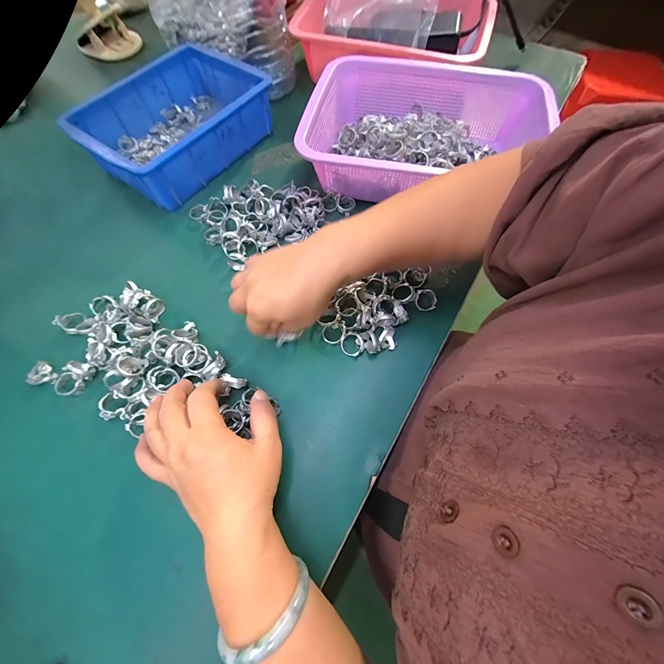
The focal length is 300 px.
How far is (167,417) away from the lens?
237mm

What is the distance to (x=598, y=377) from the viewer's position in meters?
0.151

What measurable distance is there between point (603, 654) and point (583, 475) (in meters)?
0.065

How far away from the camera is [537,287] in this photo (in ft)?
0.720

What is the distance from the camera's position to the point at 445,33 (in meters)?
0.458

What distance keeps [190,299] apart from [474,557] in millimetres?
356

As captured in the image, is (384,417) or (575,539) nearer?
(575,539)

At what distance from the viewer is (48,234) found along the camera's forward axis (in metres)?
0.408

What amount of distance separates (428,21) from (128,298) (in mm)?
573

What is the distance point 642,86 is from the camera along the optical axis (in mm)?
1044

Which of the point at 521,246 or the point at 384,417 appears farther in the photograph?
the point at 384,417

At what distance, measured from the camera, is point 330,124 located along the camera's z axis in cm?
41.7

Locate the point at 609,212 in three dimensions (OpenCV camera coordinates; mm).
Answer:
(163, -70, 175)

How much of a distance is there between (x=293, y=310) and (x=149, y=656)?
28.4cm

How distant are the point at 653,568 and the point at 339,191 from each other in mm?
413

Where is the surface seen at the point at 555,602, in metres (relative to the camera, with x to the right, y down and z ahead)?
(0.097, 0.117, 0.129)

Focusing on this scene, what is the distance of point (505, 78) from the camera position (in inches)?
15.67

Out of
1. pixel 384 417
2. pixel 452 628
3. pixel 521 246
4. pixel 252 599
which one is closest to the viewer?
pixel 452 628

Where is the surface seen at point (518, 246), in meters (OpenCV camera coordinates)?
(0.141, -0.065, 0.225)

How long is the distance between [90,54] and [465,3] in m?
0.687

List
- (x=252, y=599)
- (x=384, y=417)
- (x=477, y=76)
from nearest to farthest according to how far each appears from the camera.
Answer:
(x=252, y=599) → (x=384, y=417) → (x=477, y=76)

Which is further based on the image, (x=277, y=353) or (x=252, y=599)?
(x=277, y=353)

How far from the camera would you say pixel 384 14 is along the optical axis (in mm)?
451
